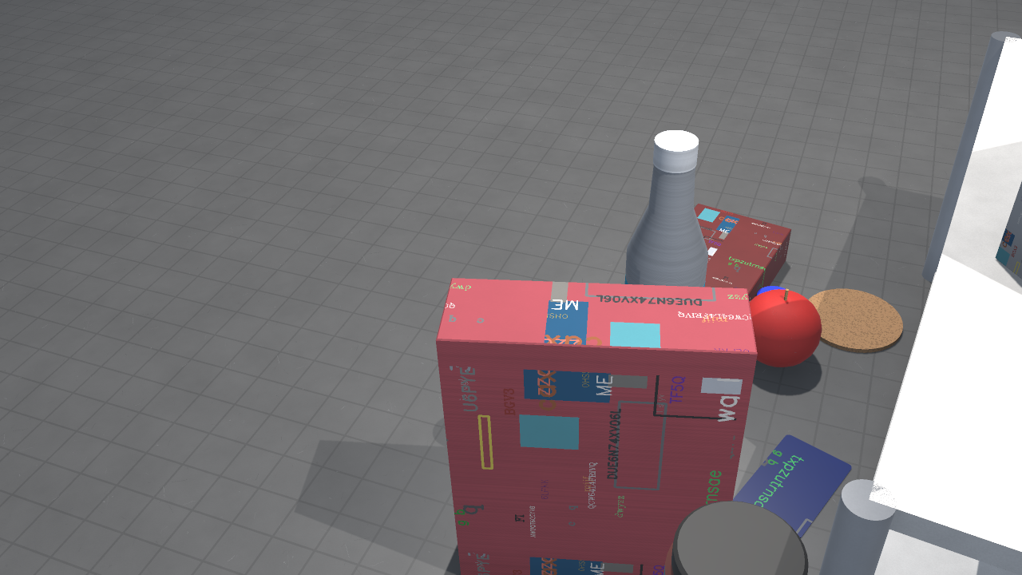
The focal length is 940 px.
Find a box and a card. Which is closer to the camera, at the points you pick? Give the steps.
Box: at (588, 419), depth ≈ 53.9 cm
Card: at (794, 482), depth ≈ 69.8 cm
Depths: 53.9 < 69.8
Closer to the camera: box
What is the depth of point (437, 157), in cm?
109.9
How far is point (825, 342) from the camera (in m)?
0.819
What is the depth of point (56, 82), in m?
1.298
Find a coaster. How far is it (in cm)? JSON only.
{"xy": [857, 320], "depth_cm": 83.7}
